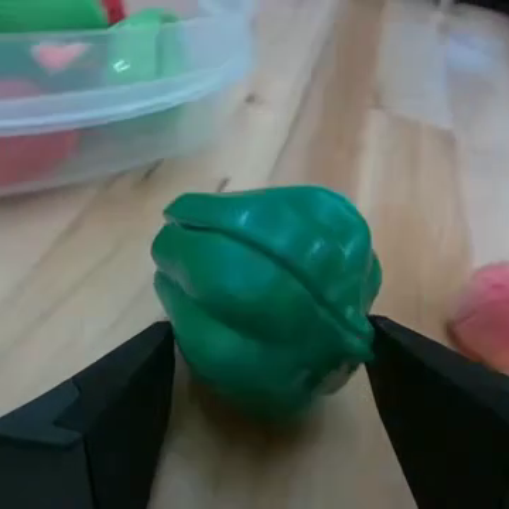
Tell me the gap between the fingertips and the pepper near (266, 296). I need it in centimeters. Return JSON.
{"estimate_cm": 2.8}

